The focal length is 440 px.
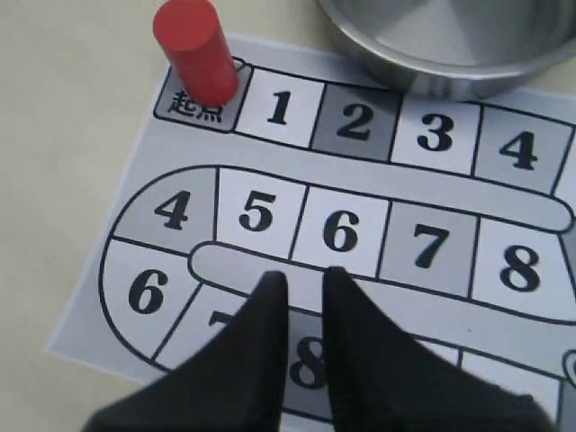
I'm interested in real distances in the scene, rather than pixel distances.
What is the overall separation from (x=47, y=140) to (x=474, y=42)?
26.8 cm

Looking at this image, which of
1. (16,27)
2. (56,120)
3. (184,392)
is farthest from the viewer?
(16,27)

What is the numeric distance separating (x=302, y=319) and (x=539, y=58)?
0.567ft

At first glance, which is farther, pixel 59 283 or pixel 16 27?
pixel 16 27

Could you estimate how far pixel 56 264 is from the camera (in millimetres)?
248

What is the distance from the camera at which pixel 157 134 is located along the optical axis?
10.62 inches

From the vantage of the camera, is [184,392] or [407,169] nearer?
[184,392]

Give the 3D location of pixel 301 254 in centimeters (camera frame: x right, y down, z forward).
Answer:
(0.8, 3.1, 23.9)

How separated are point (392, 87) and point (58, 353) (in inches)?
9.26

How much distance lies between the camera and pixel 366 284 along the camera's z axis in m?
0.232

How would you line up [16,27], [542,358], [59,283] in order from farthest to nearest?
[16,27]
[59,283]
[542,358]

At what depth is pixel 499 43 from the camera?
27.2 cm

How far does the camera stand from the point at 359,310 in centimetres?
9.1

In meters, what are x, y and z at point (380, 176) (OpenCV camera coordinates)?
(0.052, -0.012, 0.250)

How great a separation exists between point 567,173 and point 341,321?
21.3cm

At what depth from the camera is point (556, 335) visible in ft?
0.712

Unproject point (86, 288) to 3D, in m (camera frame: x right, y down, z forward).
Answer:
(-0.109, 0.049, 0.242)

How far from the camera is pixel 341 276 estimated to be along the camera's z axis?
110 mm

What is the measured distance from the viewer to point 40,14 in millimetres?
304

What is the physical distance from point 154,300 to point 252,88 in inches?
5.40

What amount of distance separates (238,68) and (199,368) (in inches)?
9.35

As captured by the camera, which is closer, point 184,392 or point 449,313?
point 184,392

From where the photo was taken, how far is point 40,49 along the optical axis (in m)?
0.295
